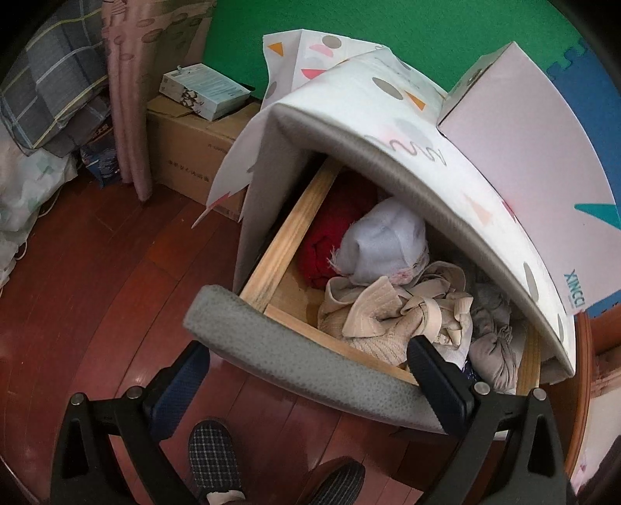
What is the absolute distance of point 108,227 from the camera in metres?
0.439

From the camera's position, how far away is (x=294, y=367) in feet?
0.283

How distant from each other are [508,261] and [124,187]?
0.767 metres

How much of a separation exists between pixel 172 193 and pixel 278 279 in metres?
0.557

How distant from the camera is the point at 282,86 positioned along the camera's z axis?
0.875 ft

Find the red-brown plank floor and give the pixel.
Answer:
[96, 279]

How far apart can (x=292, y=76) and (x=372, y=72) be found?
0.143m

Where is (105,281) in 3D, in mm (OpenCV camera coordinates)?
(-460, 32, 398)

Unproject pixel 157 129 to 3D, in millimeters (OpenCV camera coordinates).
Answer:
(-312, -287, 363)

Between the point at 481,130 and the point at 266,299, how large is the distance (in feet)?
0.667

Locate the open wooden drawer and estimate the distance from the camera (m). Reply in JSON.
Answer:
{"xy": [287, 229], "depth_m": 0.147}

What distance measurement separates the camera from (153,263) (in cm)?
45.8

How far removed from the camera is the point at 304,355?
0.289ft

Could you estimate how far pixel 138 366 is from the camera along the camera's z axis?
37.0 centimetres

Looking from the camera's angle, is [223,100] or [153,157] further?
[153,157]

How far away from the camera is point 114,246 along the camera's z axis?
0.432 m

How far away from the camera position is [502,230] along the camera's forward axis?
12.7 cm

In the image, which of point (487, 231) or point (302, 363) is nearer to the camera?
point (302, 363)

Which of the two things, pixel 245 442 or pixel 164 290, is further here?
pixel 164 290
